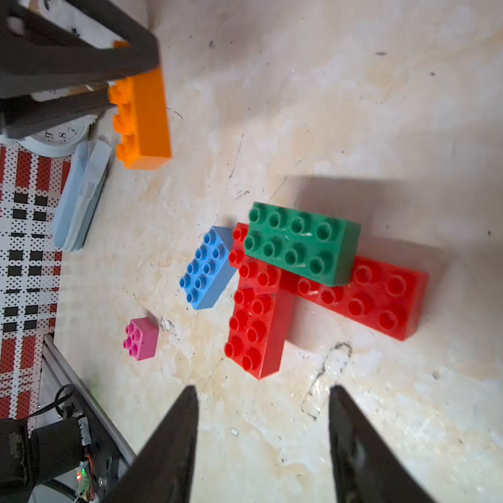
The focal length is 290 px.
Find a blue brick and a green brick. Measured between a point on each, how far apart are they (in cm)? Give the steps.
Blue brick: pixel (209, 274), depth ≈ 22.9 cm
Green brick: pixel (305, 242), depth ≈ 15.2 cm
Difference across the image ≈ 6.8 cm
Depth difference = 22.9 − 15.2 = 7.7 cm
Distance = √(difference across the image² + depth difference²) = √(6.8² + 7.7²) = 10.3 cm
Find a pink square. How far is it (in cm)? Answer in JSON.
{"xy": [141, 340], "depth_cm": 30.5}
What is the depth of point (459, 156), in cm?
14.1
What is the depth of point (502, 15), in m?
0.133
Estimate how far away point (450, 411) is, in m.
0.137
